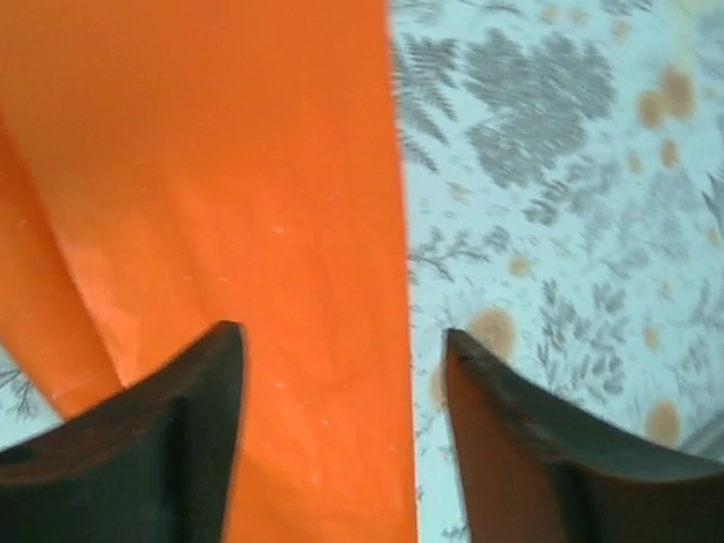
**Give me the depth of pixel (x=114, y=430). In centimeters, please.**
Maybe 8.5 centimeters.

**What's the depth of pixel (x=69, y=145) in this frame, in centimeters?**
I'd say 21.7 centimeters.

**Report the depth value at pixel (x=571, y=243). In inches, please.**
17.6 inches from the camera.

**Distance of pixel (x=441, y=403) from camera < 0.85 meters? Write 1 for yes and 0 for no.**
1

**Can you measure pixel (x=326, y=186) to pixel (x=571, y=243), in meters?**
About 0.210 meters.

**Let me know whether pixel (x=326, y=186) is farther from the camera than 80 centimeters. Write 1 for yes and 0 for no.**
0

